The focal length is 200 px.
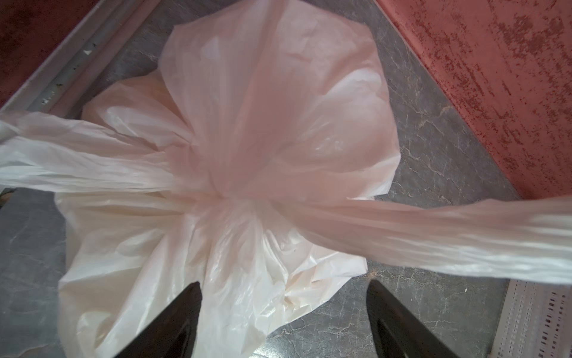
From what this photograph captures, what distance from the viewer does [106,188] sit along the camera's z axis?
0.123 metres

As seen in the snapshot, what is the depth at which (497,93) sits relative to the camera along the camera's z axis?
0.370m

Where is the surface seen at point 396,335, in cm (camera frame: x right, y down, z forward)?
(3.9, 5.1, 6.9)

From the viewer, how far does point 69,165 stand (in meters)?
0.117

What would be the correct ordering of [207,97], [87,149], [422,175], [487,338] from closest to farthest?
[207,97], [87,149], [422,175], [487,338]

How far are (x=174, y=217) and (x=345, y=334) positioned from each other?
0.957 feet

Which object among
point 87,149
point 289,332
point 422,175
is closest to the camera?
point 87,149

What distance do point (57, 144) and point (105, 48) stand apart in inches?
4.74

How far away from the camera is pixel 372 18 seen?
31.4 cm

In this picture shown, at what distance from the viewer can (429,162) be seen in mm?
368

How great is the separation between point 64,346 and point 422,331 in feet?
0.575

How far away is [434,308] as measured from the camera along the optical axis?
0.370 metres

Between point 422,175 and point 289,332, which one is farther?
point 422,175

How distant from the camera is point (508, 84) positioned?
348 millimetres

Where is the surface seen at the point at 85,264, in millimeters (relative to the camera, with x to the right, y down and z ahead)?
(-108, 44, 109)

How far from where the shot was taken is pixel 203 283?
113 millimetres

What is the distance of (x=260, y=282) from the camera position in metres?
0.126

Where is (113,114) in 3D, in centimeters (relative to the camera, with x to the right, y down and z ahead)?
(-10.9, -3.8, 12.8)

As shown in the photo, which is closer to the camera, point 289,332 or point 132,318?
point 132,318

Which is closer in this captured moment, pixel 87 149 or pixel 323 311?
pixel 87 149

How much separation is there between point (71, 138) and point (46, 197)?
89 millimetres

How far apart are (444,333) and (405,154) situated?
33.2 centimetres

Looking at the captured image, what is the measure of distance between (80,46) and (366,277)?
0.416m
